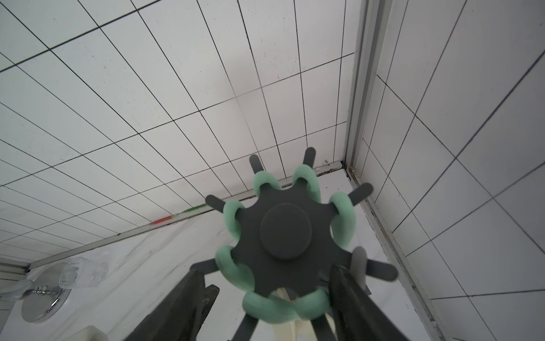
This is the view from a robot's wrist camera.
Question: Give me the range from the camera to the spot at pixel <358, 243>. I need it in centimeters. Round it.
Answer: The depth is 45 centimeters.

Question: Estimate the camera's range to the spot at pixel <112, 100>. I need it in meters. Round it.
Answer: That's 0.33 meters.

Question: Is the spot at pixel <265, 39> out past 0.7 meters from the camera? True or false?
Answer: false

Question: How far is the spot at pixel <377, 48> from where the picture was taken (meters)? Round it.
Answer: About 0.32 meters from the camera.

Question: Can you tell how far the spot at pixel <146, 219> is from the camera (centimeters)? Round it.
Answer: 63 centimeters from the camera.

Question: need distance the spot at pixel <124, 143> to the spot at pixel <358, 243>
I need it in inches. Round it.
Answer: 22 inches

